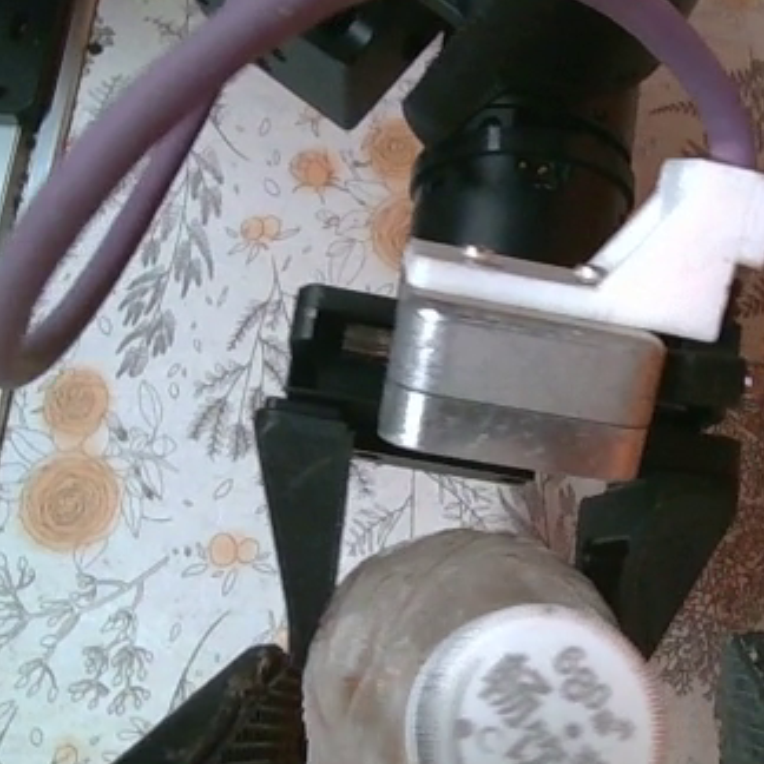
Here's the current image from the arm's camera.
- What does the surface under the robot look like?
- It is a pale covering printed with orange flowers and grey leaves and sprigs.
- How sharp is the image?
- Rather soft and slightly blurry
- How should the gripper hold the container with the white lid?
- Close the jaws gently around the sides of its body, below the lid, and keep it steady.
